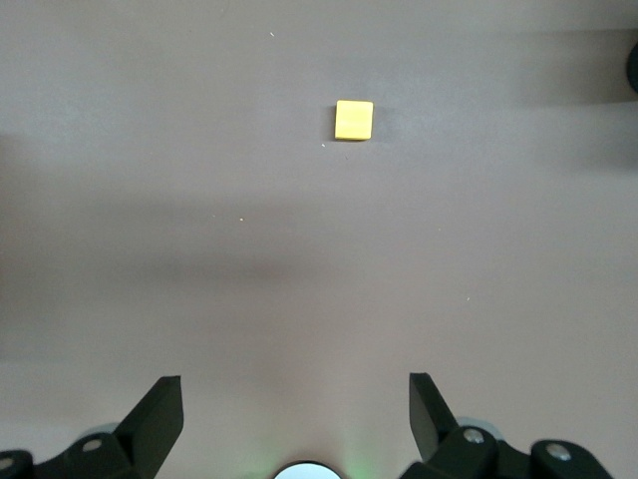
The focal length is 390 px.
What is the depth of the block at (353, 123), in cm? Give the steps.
True size ≈ 5.4 cm
Endpoints: (352, 140), (355, 100)
Size in the image = sqrt((355 - 352)^2 + (140 - 100)^2) = 40 px
Depth = focal length * true size / size in the image = 390 * 5.4 / 40 = 52.6 cm
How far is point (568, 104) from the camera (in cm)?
56.0
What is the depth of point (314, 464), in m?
0.70
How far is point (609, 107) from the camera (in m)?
0.56
